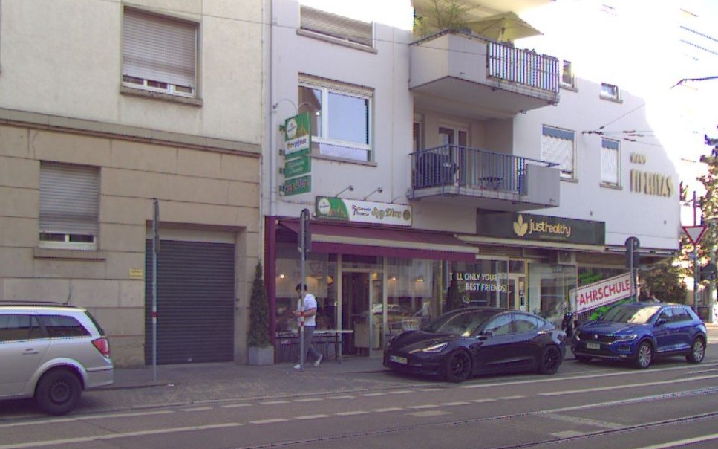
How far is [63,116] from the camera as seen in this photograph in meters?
13.8

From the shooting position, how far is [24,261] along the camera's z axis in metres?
13.3

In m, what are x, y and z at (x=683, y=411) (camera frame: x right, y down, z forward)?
(4.29, 2.40, 10.01)

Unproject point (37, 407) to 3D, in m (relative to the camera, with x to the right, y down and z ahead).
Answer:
(-4.52, 2.46, 9.75)

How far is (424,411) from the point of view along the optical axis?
30.9 feet

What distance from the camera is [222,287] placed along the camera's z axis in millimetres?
16280

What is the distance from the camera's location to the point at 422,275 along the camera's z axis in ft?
68.2

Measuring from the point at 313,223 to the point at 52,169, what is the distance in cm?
610

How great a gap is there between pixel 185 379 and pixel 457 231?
396 inches

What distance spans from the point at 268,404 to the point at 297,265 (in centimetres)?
808

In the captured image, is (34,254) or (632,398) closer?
(632,398)

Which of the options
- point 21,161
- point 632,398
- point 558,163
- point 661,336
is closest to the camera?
point 632,398

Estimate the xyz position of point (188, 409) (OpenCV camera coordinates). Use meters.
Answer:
(-2.38, 2.47, 9.84)

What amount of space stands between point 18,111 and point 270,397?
7.12 m

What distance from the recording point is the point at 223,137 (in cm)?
1602

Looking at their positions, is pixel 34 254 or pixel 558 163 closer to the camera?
pixel 34 254

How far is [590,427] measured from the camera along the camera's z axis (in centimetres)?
855

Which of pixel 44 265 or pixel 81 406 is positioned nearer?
pixel 81 406

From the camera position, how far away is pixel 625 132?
2596cm

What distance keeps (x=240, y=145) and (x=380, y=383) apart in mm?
6106

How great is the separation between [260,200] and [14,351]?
7.89 m

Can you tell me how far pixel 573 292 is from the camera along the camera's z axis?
26268 mm

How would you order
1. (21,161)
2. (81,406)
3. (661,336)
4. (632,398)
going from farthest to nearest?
(661,336) > (21,161) > (632,398) > (81,406)
